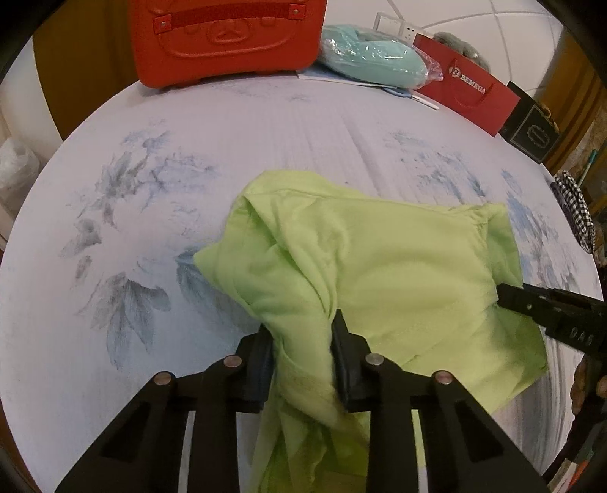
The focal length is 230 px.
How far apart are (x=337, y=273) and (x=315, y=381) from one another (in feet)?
0.189

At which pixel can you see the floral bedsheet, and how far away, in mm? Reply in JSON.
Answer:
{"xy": [152, 197], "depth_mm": 159}

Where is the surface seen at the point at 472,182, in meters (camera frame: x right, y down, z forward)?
(0.223, -0.100, 0.232)

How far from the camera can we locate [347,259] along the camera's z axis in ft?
0.393

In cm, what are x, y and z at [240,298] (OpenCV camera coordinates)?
(-2.8, 1.8, 10.2)

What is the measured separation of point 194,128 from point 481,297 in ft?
1.026

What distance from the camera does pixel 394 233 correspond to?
0.422ft

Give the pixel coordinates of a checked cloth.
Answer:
(573, 209)

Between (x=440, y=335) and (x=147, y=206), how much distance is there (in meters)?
0.229

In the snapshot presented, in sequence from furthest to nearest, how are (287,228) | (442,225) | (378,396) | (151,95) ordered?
1. (151,95)
2. (442,225)
3. (287,228)
4. (378,396)

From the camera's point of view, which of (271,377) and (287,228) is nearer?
(271,377)

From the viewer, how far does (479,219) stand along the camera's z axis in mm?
157

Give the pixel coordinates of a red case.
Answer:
[224, 38]

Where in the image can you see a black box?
(531, 133)

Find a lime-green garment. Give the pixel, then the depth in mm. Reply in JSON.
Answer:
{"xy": [398, 273], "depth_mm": 125}

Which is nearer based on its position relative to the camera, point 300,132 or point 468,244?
point 468,244

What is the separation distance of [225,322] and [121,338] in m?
0.073

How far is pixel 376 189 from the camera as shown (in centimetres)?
19.1

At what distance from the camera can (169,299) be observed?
0.126 m

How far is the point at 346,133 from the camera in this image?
8.97 inches

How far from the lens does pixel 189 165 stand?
0.179m

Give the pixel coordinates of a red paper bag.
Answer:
[470, 95]

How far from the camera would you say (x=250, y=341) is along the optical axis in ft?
0.298
